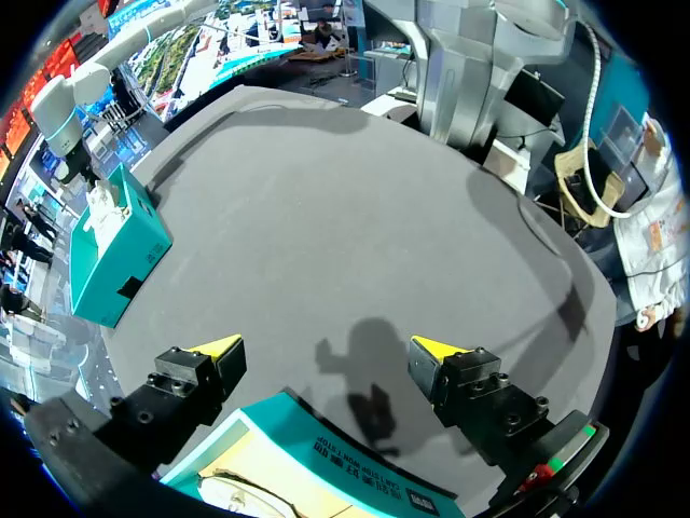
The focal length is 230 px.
Q1. The spot at <505, 236> from the spot at <226, 178>, distance? Use m. Answer in JSON.
A1. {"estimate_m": 0.63}

Q2. What is the distance between the camera and the spot at <378, 389>? Use m. Answer in JSON.
A2. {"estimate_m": 0.29}

Q3. Checking: how far is the spot at <505, 236> from my camera right now? Use m. Answer in JSON.
A3. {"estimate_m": 0.36}

Q4. Depth to the spot at <522, 349>, please. Use m. Answer in JSON.
A4. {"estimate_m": 0.27}

